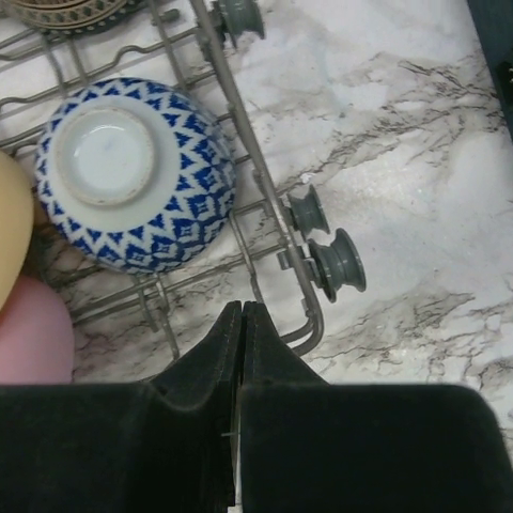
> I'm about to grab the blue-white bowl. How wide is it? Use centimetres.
10.6
